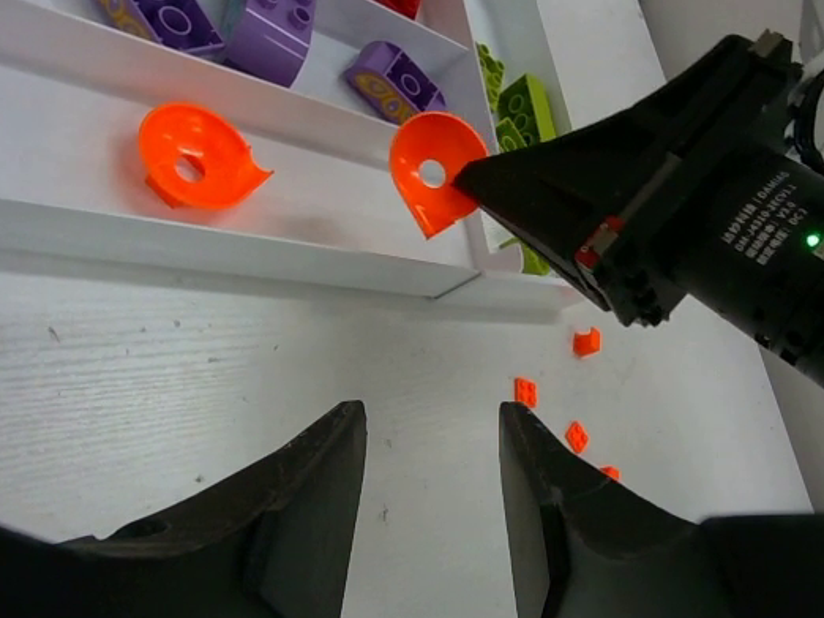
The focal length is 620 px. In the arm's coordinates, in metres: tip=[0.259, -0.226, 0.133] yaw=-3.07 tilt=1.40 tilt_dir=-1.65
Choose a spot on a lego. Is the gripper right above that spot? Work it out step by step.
Lego: pixel (269, 13)
Spot straight below the gripper: (224, 502)
Offset right in the image ≈ -0.036 m (as if seen from straight overhead; perspective puts the point's pixel right of the landing spot)
Offset up in the image ≈ 0.203 m
Image right, in the arm's axes = (cos(yaw), sin(yaw)) = (cos(-3.07), sin(-3.07)) = (-0.997, -0.072)
Image up, in the arm's axes = (-sin(yaw), cos(yaw)) = (0.072, -0.997)
Move = offset right * image right + offset up * image up = -0.036 * (-0.997, -0.072) + 0.203 * (0.072, -0.997) = (0.051, -0.200) m
New position = tip + move = (0.259, -0.226) + (0.051, -0.200) = (0.310, -0.426) m
Length of the move = sqrt(0.051^2 + (-0.200)^2) = 0.206 m
Lined up (within 0.02 m)? 0.206 >= 0.02, so no
